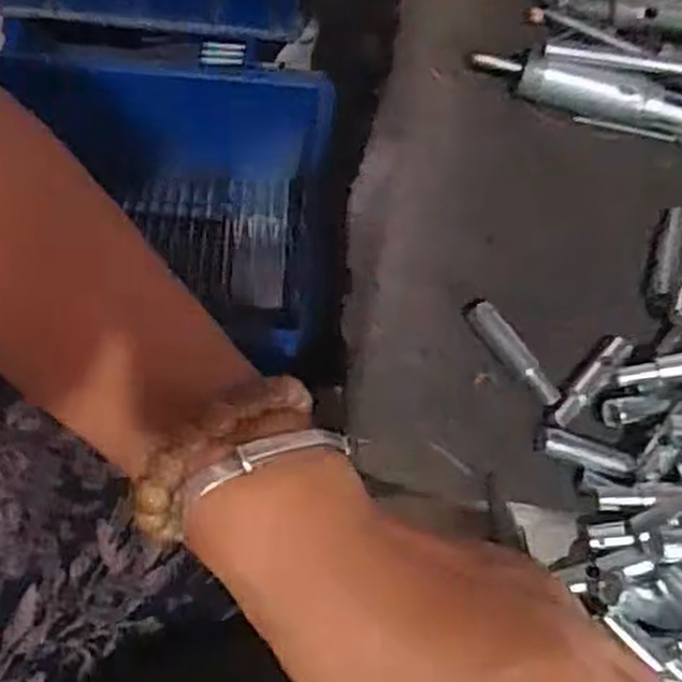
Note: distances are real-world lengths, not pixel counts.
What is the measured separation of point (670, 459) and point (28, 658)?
13.28 inches

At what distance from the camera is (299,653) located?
0.861 ft

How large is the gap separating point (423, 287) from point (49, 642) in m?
0.28

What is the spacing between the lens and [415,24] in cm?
42.2

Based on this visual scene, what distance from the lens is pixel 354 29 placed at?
1.33 m

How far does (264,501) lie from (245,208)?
50.4 centimetres

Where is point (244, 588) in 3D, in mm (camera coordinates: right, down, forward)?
(-30, 75, 265)

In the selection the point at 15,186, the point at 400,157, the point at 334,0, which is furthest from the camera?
the point at 334,0

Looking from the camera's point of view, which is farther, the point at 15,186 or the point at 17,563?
the point at 17,563

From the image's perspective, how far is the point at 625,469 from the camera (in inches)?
13.80

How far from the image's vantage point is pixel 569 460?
0.35 m

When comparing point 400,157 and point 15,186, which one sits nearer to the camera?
point 15,186

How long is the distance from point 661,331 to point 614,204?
0.06m

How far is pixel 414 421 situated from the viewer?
1.162 feet

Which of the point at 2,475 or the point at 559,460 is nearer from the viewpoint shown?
the point at 559,460

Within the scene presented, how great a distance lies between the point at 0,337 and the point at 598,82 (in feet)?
0.98

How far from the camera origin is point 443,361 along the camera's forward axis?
0.36 meters

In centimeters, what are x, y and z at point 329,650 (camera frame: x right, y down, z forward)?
(-0.4, 9.1, 25.7)

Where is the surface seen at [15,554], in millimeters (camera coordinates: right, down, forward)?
(-175, 115, 456)

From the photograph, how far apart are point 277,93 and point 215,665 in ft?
1.44

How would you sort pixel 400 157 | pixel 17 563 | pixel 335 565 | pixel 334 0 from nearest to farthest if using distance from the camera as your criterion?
pixel 335 565 < pixel 400 157 < pixel 17 563 < pixel 334 0

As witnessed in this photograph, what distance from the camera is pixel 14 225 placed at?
1.005 ft

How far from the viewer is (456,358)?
36.6 centimetres
